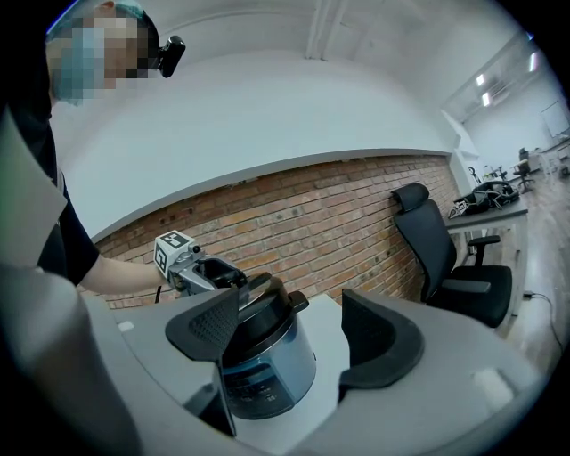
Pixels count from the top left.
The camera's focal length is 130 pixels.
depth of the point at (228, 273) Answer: Somewhere near 26.1 cm.
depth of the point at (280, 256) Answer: Somewhere near 64.7 cm.
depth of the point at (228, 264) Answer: Somewhere near 28.5 cm.
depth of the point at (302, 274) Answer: Somewhere near 64.4 cm.
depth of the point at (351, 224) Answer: Somewhere near 72.1 cm.
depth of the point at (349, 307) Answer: Somewhere near 7.8 cm.
